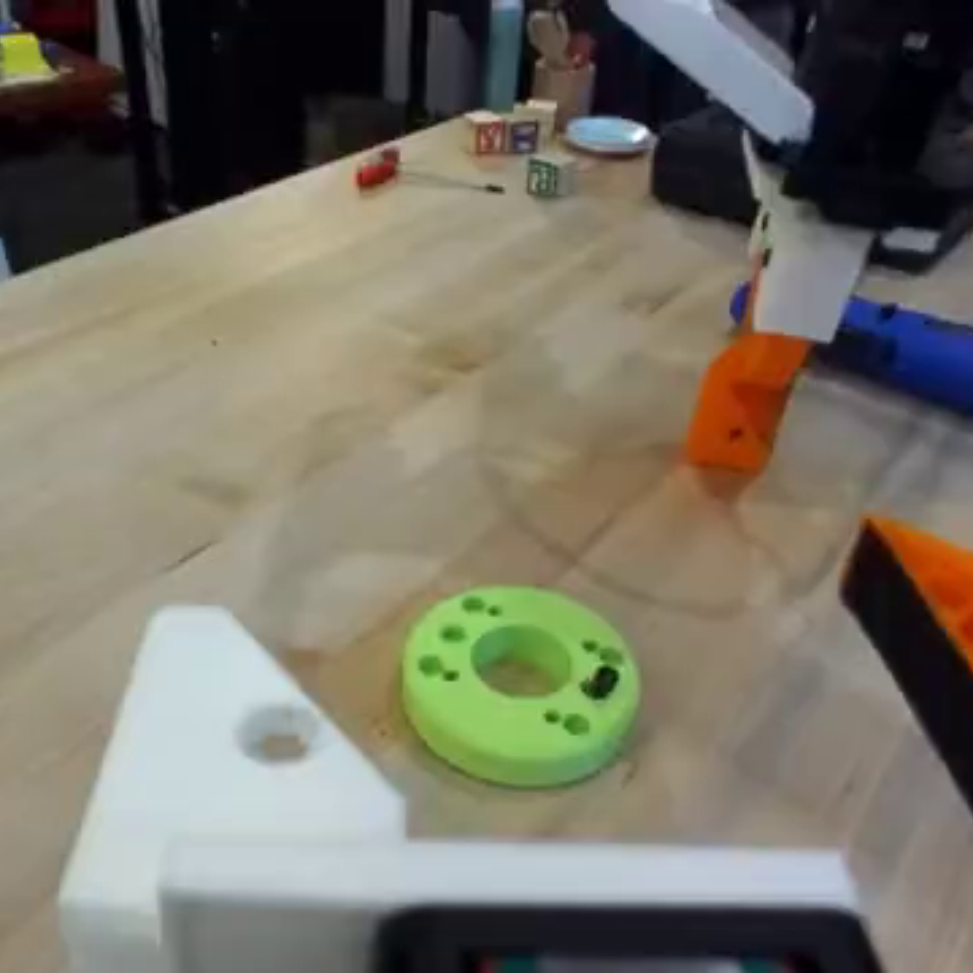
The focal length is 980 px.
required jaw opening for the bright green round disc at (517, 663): 0.086 m
